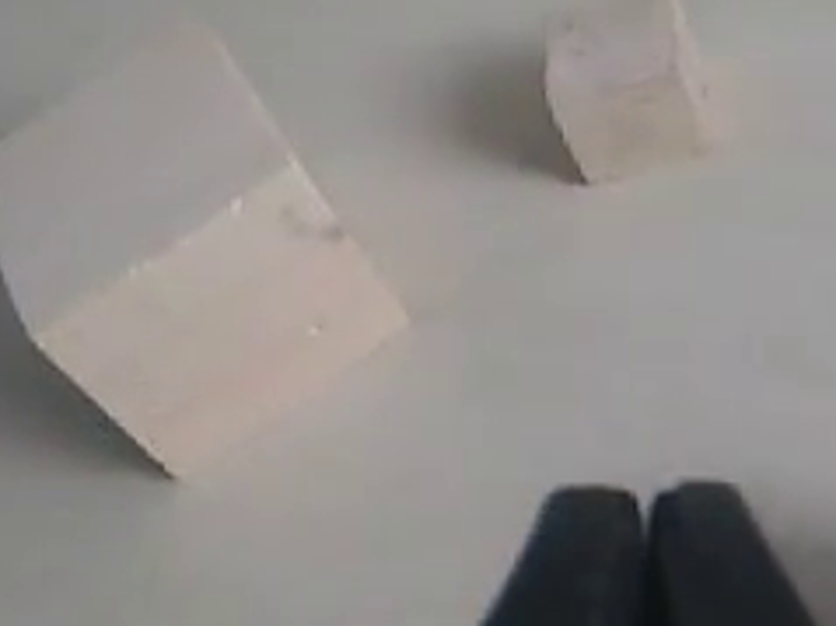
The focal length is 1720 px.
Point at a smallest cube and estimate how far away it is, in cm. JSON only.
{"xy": [624, 82], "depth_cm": 48.9}
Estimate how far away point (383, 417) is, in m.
0.488
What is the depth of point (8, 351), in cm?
54.9
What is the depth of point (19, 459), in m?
0.519
